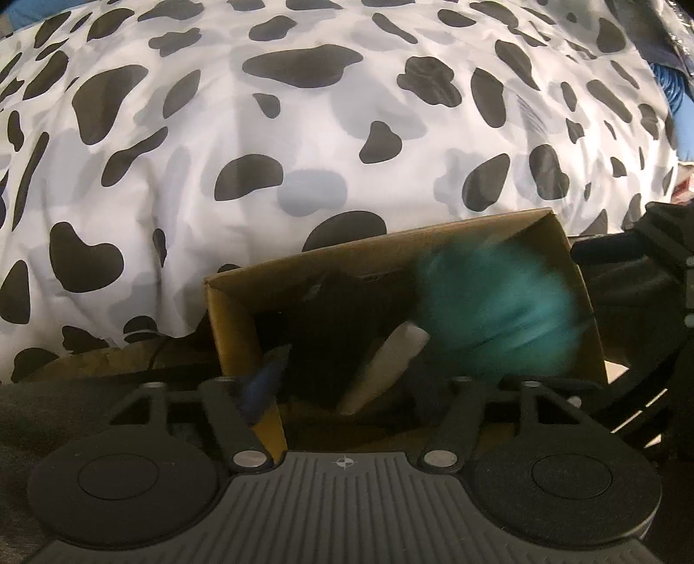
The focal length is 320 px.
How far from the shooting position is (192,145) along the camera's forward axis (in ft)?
0.634

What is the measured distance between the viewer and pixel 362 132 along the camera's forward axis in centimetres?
23.1

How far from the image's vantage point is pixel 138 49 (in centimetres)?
21.5

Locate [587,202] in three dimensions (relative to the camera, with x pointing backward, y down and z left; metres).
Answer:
(-0.309, -0.109, -0.304)

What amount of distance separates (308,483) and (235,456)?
1.8cm

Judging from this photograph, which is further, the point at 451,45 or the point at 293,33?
the point at 451,45

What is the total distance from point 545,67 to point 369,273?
0.391 m

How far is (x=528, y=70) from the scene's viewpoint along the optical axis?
0.287 metres

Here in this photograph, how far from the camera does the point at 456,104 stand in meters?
0.250

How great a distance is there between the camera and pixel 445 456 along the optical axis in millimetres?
60

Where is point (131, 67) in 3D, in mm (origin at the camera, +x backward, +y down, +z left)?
(-208, -219, 210)

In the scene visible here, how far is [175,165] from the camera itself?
7.38 inches

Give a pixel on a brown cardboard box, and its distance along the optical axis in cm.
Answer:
(269, 277), 19.1 cm

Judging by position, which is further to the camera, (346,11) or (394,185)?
(346,11)

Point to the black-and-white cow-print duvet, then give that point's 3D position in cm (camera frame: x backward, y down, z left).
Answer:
(303, 152), at (-21.9, -10.0, 3.0)

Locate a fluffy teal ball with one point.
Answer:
[498, 313]

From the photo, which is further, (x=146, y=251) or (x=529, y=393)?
(x=146, y=251)

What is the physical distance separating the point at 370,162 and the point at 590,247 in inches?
6.65

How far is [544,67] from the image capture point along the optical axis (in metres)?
0.295

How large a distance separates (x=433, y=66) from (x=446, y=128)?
3.33 inches
